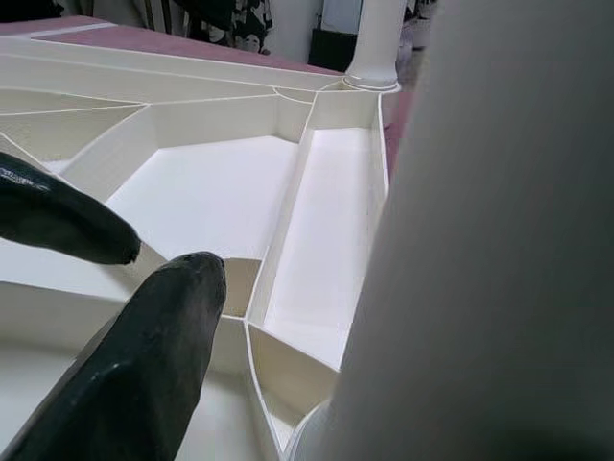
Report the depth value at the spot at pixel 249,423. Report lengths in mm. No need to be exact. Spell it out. one hundred twenty-seven millimetres
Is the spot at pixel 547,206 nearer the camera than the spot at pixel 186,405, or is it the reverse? the spot at pixel 547,206
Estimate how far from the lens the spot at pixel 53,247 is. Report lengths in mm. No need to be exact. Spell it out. one hundred three millimetres
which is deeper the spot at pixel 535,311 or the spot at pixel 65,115 the spot at pixel 65,115
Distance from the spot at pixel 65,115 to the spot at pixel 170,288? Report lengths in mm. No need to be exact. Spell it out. two hundred fifty-six millimetres
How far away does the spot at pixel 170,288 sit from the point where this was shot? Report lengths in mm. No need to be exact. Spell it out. seventy-three millimetres
